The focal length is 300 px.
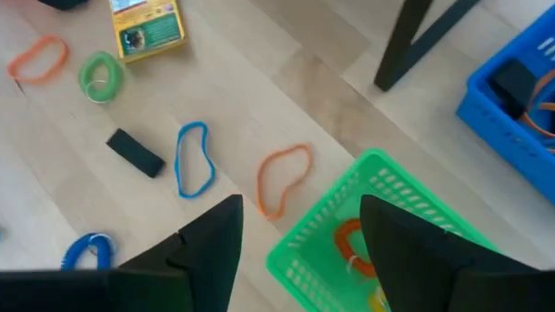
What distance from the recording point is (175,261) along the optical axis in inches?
2.32

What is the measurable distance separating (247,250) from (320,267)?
0.212 ft

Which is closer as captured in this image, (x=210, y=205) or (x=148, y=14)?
(x=210, y=205)

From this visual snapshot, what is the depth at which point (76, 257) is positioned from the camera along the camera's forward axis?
10.65 inches

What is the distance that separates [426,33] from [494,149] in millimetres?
122

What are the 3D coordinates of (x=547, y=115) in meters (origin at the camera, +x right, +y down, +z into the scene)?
(0.225, -0.034, 0.244)

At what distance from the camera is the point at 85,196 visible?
0.284 m

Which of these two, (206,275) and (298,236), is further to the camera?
(298,236)

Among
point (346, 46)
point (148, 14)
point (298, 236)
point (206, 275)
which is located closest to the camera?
point (206, 275)

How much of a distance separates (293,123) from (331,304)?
0.154 m

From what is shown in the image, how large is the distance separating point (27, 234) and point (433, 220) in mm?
363

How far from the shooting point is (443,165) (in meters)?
0.252

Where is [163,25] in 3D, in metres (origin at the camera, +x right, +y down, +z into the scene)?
(-0.116, -0.133, 0.301)

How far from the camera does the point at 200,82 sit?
0.966 feet

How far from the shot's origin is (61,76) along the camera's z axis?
31.5 centimetres

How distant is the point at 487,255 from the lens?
6.4 centimetres

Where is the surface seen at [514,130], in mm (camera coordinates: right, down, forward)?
(161, -17, 199)

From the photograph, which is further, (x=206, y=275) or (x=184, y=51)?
(x=184, y=51)

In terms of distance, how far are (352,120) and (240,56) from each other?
127 millimetres

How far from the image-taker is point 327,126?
27.1 centimetres

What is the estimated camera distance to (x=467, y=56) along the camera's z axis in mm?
269

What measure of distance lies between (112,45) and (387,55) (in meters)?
0.279

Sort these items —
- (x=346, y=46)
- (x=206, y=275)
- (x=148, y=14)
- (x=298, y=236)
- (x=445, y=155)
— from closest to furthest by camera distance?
(x=206, y=275)
(x=298, y=236)
(x=445, y=155)
(x=346, y=46)
(x=148, y=14)
